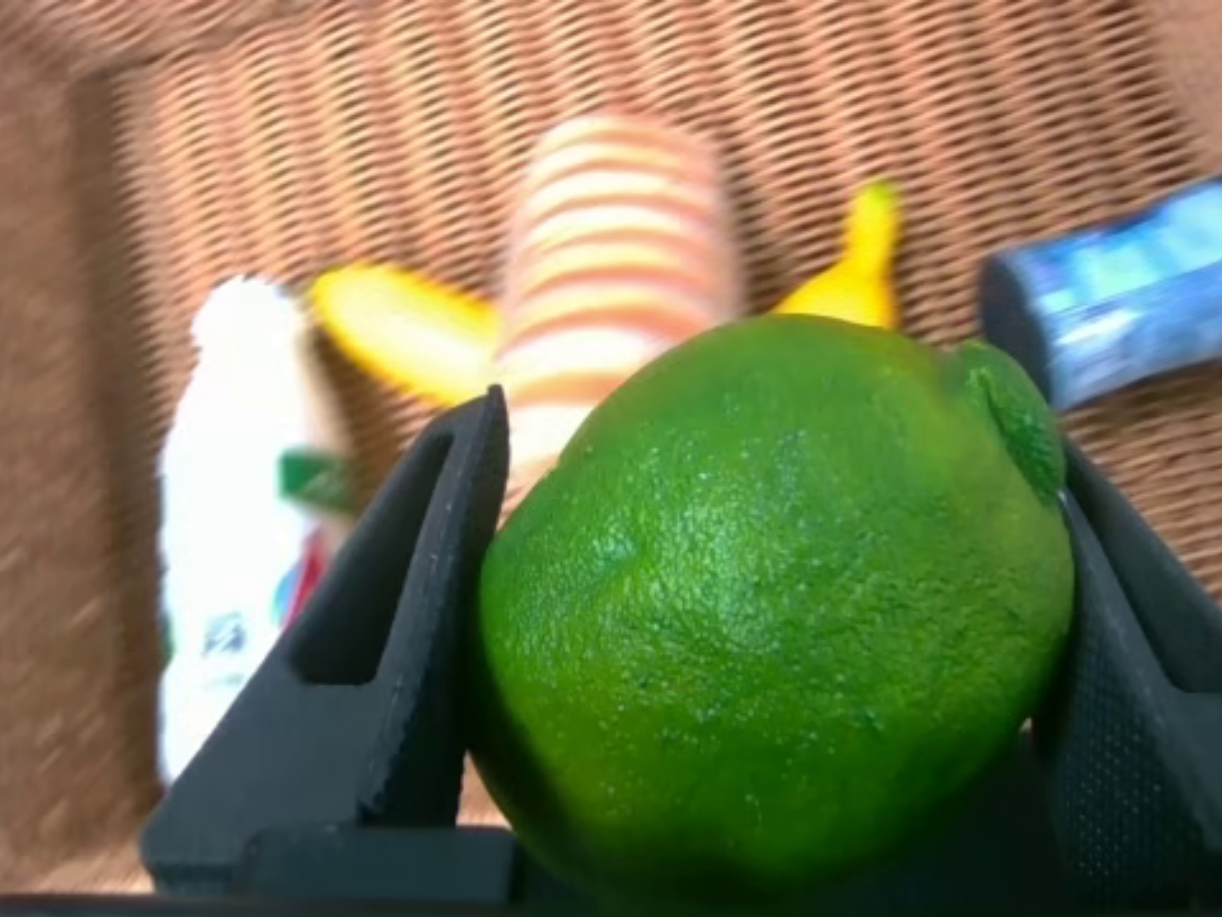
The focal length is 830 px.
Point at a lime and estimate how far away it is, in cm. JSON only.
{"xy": [767, 612], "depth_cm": 8.1}
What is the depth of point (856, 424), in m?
0.086
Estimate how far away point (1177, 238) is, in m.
0.214
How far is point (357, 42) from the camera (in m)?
0.306
